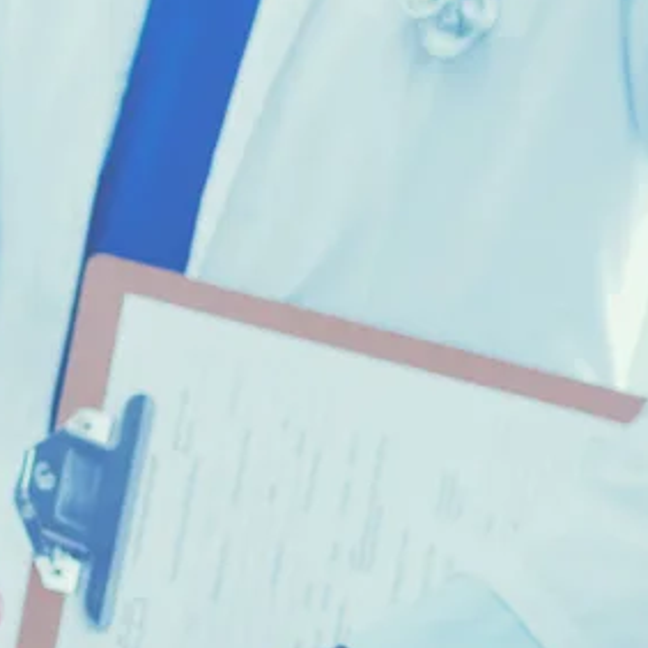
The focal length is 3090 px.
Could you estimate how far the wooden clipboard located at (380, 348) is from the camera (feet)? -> Approximately 4.8 ft.
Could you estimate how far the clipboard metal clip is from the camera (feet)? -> Approximately 4.8 ft.
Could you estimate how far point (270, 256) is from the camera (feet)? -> Approximately 5.1 ft.
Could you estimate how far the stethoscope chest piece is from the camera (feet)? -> Approximately 4.9 ft.
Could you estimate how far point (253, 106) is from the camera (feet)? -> Approximately 5.1 ft.
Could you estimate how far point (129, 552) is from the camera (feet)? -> Approximately 4.8 ft.
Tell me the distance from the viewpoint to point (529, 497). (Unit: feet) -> Approximately 4.8 ft.
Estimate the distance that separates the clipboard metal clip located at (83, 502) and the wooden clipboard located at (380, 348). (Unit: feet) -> Approximately 0.5 ft.
